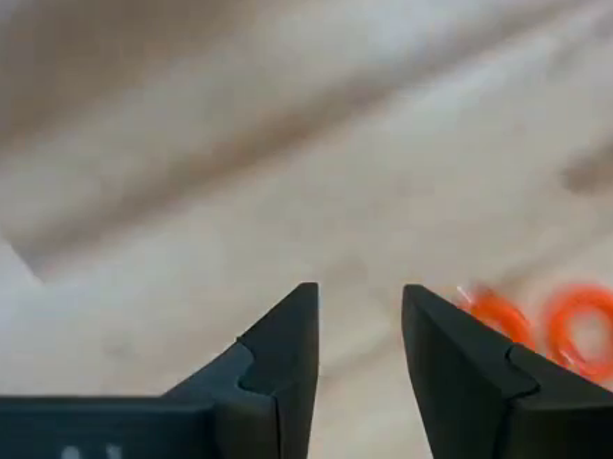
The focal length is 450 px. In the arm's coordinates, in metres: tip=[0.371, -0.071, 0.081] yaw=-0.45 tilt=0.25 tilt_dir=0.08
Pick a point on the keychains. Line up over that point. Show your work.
Keychains: pixel (588, 328)
Going straight down, the gripper lands at: (310, 235)
Gap right in the picture ≈ 0.132 m
Gap up in the picture ≈ -0.051 m
Picture right, in the arm's axes = (cos(yaw), sin(yaw)) = (cos(-0.45), sin(-0.45)) = (0.900, -0.435)
Picture up, in the arm's axes = (-sin(yaw), cos(yaw)) = (0.435, 0.900)
Move = gap right × picture right + gap up × picture up = 0.132 × (0.900, -0.435) + (-0.051) × (0.435, 0.900) = (0.097, -0.103) m
New position = tip + move = (0.371, -0.071) + (0.097, -0.103) = (0.468, -0.174) m
Length of the move = √(0.097² + (-0.103)²) = 0.141 m
Already lined up (within 0.02 m)? 0.141 ≥ 0.02, so no
